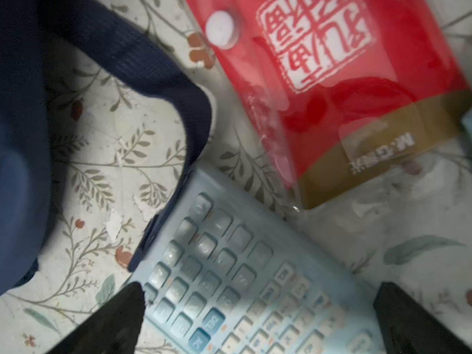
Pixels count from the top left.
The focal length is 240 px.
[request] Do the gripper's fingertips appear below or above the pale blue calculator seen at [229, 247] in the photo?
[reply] below
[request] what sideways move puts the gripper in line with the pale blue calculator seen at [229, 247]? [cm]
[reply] left by 1.4 cm
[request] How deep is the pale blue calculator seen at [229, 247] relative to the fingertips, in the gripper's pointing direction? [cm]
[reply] 1.8 cm
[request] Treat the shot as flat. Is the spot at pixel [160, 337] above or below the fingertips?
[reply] below
